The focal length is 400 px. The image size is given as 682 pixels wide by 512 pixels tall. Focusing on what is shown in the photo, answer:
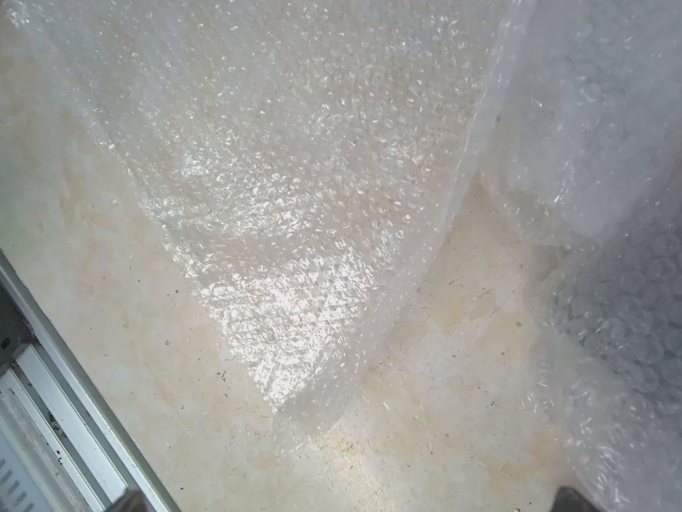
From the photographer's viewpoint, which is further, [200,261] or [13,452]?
[13,452]

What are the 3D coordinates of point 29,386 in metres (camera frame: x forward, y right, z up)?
(0.355, -0.270, -0.105)

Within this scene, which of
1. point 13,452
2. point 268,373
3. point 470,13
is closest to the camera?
point 470,13

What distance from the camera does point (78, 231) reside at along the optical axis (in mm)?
341

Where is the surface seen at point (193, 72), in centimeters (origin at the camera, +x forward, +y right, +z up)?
(31.3, -11.3, 13.1)

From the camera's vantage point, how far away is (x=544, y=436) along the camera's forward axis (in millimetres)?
255

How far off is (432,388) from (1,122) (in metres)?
0.41

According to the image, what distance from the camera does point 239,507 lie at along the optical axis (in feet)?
1.01

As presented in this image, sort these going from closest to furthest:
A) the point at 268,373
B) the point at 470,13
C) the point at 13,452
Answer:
the point at 470,13
the point at 268,373
the point at 13,452

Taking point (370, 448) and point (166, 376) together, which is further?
point (166, 376)

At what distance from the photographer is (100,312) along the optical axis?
336 millimetres

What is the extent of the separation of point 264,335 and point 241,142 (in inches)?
5.30

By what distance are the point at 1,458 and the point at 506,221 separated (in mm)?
449

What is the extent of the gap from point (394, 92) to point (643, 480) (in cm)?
23.8

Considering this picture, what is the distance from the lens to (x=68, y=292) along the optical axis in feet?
1.13

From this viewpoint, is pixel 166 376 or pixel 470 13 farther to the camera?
pixel 166 376

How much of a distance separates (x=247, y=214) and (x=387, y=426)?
0.571ft

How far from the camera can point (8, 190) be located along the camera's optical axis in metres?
0.36

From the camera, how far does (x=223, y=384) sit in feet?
1.02

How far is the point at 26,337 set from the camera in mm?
345

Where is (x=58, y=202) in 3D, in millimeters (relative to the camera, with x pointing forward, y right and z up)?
(345, -237, 42)

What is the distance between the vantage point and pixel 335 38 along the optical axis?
11.25 inches

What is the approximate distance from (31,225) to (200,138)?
0.17 m
